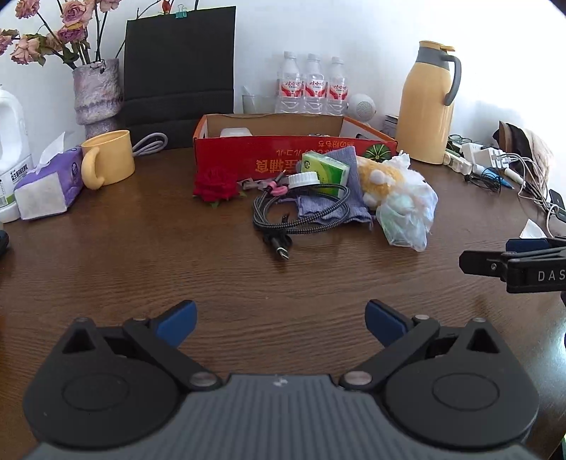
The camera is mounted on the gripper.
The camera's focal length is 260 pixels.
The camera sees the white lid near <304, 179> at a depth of 32 cm.
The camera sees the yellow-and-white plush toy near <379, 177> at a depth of 30 cm.
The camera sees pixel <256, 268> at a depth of 24 cm.
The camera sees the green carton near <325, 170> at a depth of 33 cm.
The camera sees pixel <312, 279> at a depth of 23 cm.
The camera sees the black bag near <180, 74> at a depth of 46 cm.
